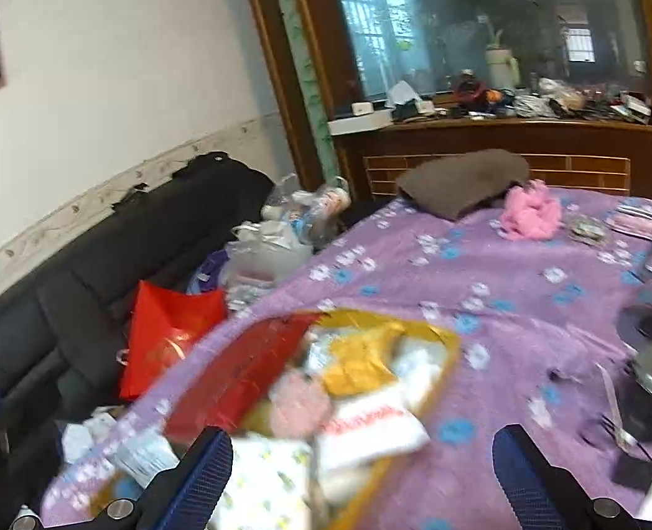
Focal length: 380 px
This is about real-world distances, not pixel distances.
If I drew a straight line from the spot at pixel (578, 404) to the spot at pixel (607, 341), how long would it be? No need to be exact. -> 8 cm
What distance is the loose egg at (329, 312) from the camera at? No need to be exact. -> No loose egg in this image
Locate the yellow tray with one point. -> (444, 339)
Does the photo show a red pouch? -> Yep
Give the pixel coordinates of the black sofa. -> (77, 287)
